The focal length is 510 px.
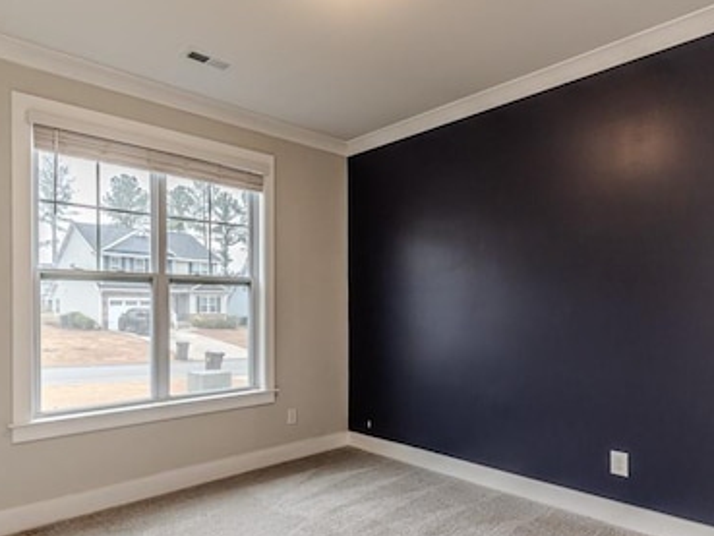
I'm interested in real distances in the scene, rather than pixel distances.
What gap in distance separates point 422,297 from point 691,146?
1853 millimetres

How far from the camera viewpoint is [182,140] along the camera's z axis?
135 inches

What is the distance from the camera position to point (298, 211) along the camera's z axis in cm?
415

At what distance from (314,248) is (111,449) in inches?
83.7

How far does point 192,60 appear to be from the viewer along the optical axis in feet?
9.86

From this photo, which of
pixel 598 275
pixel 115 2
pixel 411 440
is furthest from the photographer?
pixel 411 440

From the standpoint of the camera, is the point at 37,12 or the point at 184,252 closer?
the point at 37,12

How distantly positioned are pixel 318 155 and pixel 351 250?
0.84m

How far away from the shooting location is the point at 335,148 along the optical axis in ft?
14.6

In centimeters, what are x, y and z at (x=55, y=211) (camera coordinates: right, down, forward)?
(-175, -31, 290)

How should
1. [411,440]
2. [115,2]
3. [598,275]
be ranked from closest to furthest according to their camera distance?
1. [115,2]
2. [598,275]
3. [411,440]

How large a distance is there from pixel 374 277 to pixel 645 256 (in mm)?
1998

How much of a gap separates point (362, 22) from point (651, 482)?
2789 mm

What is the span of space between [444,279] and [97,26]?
2.59 meters

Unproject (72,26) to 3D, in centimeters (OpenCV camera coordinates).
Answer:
(-144, -121, 262)

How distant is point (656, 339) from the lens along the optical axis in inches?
108

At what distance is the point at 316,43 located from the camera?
286cm

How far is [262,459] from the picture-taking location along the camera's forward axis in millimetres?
3702

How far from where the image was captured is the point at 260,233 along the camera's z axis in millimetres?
3922

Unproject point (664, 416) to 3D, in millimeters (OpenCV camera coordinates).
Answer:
(1576, 780, 2690)

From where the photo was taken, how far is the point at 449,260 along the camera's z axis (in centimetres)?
374

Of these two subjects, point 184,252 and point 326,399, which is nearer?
point 184,252
